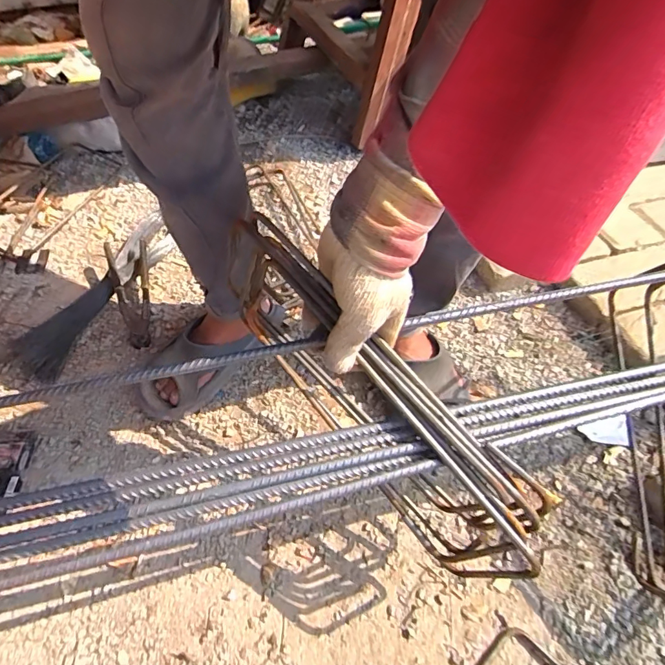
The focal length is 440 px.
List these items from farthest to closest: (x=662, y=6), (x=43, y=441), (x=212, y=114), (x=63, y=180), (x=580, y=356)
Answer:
(x=63, y=180), (x=580, y=356), (x=43, y=441), (x=212, y=114), (x=662, y=6)

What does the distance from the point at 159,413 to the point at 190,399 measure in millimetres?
44

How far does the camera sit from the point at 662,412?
54.1 centimetres

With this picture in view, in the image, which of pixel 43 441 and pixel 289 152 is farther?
pixel 289 152

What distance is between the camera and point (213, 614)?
17.35 inches

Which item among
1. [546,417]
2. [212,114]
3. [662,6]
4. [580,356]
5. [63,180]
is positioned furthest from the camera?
[63,180]

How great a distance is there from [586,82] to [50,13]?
2.020 metres

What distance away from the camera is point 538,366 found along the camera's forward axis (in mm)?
658

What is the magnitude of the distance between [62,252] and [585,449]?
2.892 feet

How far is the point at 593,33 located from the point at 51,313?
784 mm

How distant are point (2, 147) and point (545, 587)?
3.829ft

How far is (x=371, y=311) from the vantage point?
0.331m

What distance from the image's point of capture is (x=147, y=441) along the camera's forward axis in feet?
1.855

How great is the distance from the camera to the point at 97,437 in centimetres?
56.2

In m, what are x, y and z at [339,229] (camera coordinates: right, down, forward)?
(0.004, -0.073, 0.322)

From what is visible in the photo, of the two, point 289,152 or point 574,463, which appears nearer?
point 574,463

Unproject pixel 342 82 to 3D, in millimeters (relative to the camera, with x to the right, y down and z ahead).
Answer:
(21, -640, 1172)

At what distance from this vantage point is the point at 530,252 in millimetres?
156

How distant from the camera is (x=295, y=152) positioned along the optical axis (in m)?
0.985

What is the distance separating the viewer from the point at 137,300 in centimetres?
73.4

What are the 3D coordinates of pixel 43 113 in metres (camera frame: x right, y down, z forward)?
(-0.611, -0.461, 0.906)

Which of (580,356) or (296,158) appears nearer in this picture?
(580,356)

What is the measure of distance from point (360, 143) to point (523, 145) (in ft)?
2.858
